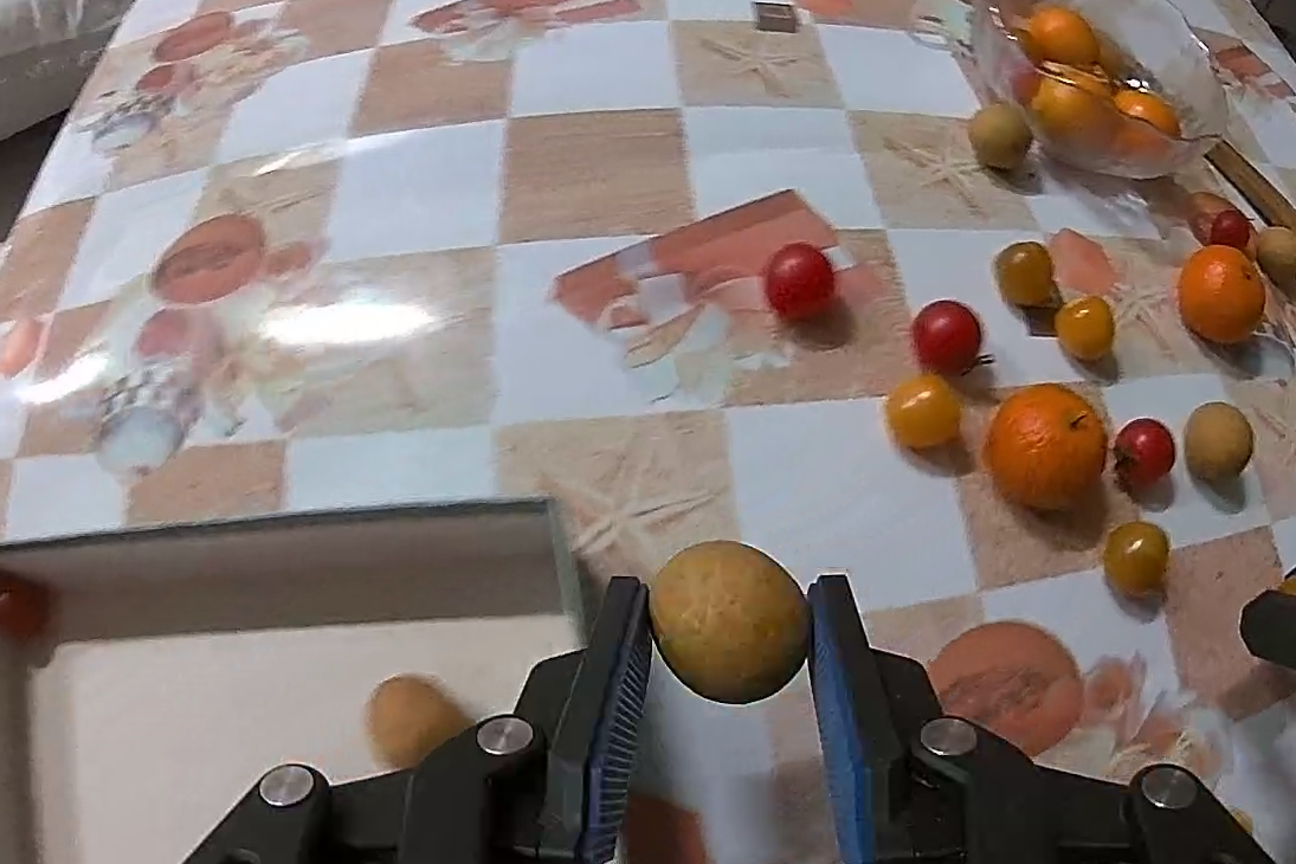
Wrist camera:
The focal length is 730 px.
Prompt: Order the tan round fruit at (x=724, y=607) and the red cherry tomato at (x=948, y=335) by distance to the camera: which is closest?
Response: the tan round fruit

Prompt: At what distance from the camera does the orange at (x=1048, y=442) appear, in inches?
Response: about 7.3 inches

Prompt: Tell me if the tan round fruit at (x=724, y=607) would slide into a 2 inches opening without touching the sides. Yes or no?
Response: yes

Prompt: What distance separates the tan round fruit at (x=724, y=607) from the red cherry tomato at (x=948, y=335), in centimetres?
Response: about 13.3 centimetres

